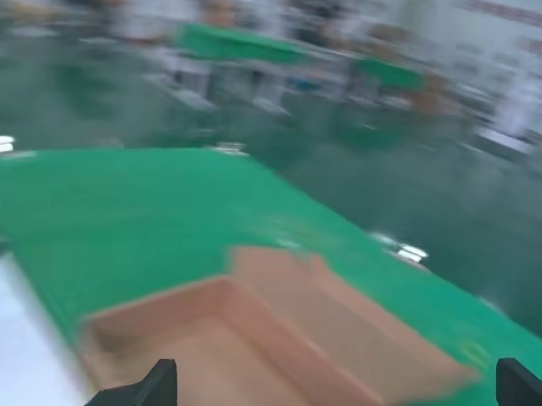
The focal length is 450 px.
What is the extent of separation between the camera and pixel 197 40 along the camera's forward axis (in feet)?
12.97

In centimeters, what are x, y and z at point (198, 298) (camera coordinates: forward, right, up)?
(53.1, -8.2, -11.0)

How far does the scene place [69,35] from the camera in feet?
14.08

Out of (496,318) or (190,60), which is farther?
(190,60)

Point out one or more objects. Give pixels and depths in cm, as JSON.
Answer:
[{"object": "brown box", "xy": [241, 362], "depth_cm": 49.6}]

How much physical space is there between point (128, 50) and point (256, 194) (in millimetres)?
4118

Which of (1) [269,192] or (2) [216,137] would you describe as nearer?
(1) [269,192]

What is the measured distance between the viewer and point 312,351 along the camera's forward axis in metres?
0.47

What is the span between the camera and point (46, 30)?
4.20 metres

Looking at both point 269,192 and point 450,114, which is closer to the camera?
point 269,192

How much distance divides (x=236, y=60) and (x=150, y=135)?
1.37 m

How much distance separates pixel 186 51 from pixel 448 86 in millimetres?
2751

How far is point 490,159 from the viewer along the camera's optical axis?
4.19 metres

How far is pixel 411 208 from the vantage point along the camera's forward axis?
9.166 ft

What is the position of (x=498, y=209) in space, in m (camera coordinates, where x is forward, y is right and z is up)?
(3.051, 1.607, -0.050)

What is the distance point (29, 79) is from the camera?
12.035 ft

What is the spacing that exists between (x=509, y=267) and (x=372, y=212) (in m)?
0.80

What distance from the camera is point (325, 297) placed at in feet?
2.08
